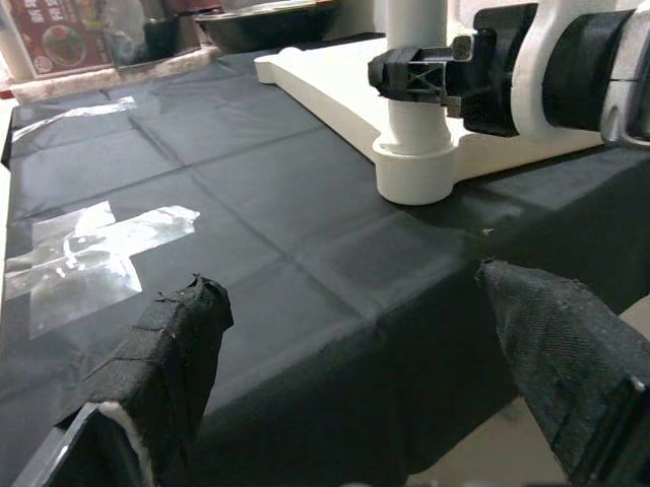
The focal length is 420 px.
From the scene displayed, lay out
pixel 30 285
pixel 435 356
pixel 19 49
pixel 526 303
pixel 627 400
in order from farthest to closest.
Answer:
pixel 19 49, pixel 30 285, pixel 435 356, pixel 526 303, pixel 627 400

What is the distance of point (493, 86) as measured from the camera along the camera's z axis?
19.7cm

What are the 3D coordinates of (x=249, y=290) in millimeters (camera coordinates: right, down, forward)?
(-45, 28, 230)

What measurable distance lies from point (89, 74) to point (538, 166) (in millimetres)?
1153

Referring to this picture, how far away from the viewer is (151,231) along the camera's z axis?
29.6cm

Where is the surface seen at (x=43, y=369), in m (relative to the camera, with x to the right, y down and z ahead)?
(-0.133, 0.060, 0.191)

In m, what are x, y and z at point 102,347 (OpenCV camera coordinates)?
(-0.111, 0.052, 0.200)

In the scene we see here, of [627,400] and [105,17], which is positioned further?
[105,17]

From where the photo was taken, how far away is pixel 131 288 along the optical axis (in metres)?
0.240

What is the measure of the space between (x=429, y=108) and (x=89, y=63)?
1143 mm

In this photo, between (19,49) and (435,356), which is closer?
(435,356)

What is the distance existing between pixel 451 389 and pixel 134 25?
125.6 cm

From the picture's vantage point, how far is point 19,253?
28.6 centimetres

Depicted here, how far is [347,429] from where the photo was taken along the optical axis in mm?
195

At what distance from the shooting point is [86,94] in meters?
0.767

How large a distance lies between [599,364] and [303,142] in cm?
39.0

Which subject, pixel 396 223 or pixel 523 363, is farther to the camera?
pixel 396 223

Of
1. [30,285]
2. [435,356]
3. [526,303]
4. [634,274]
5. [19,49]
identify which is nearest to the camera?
[526,303]

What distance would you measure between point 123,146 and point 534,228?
43.2 cm

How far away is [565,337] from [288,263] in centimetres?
18.8

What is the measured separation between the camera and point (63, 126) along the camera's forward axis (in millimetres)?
575

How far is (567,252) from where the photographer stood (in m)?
0.267

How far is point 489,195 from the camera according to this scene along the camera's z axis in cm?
29.2
